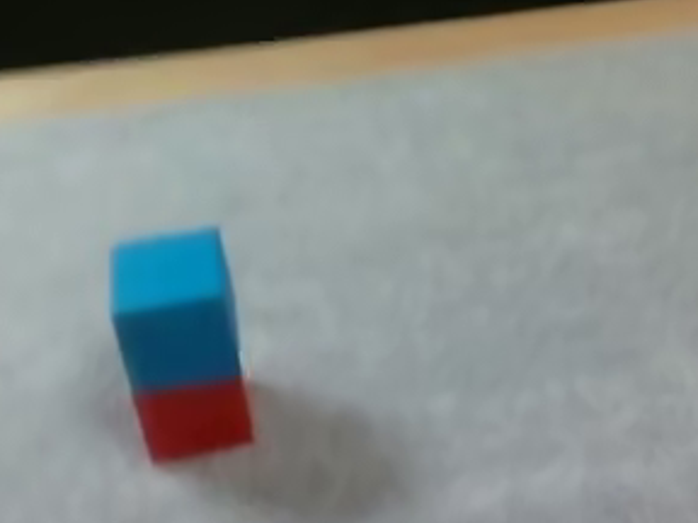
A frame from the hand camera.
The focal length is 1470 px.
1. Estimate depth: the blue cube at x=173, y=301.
19.3 in
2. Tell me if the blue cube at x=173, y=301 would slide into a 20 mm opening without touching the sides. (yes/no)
No
